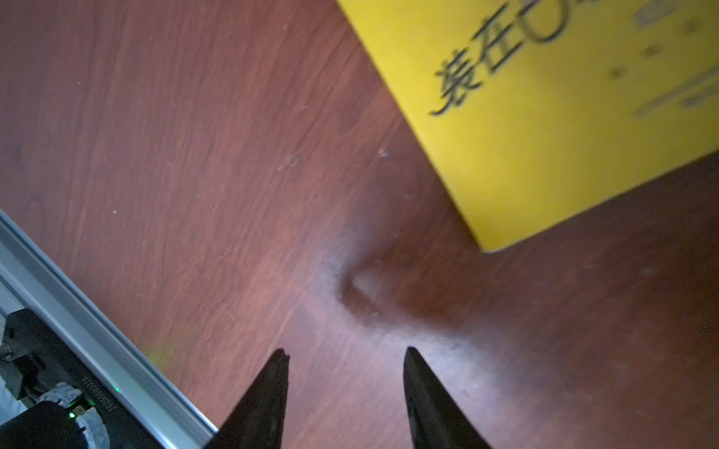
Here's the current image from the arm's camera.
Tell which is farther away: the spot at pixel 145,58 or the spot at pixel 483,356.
the spot at pixel 145,58
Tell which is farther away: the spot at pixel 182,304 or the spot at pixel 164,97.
the spot at pixel 182,304
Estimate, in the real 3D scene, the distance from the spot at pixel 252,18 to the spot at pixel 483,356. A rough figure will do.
roughly 0.17 m
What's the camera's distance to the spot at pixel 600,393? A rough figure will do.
roughly 0.10 m
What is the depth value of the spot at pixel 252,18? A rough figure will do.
roughly 0.11 m
